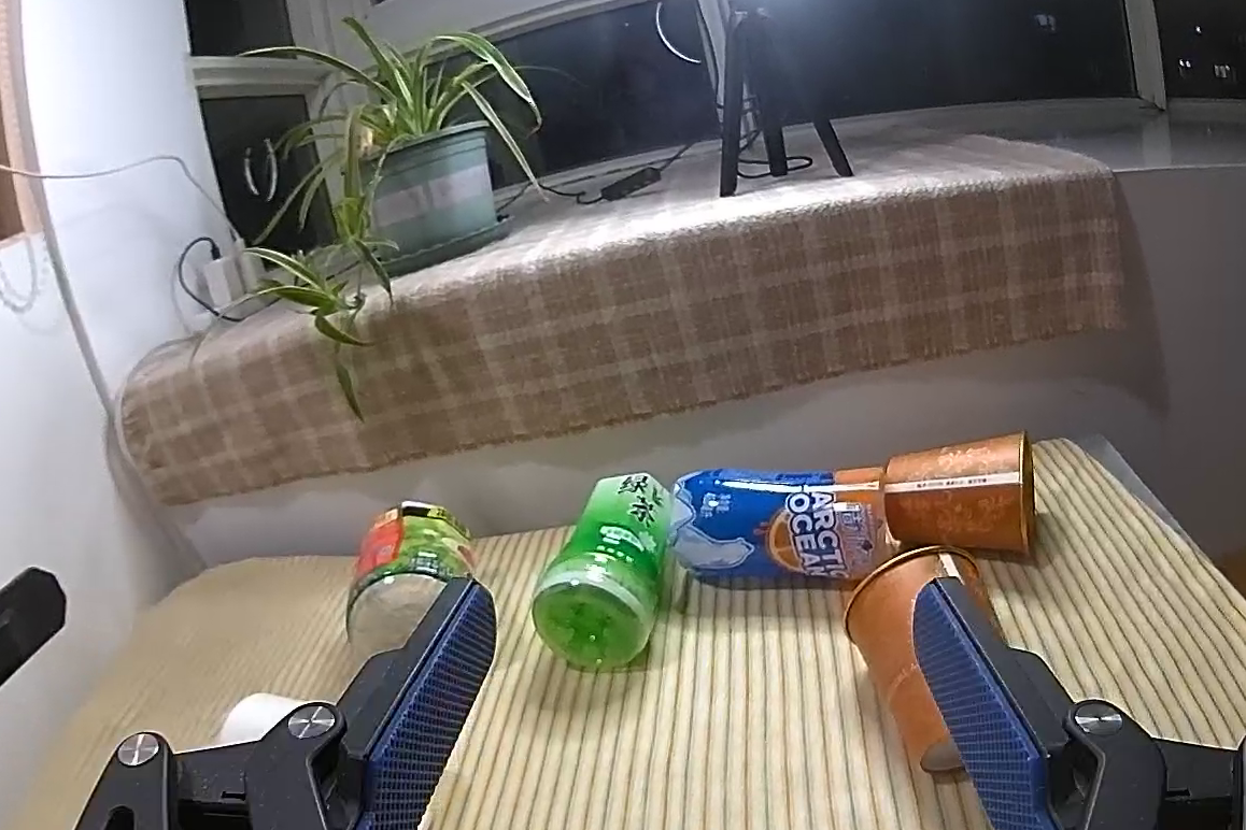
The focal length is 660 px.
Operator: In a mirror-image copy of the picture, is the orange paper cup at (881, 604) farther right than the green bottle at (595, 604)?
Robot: no
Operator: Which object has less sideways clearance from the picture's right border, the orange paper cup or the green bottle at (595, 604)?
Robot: the orange paper cup
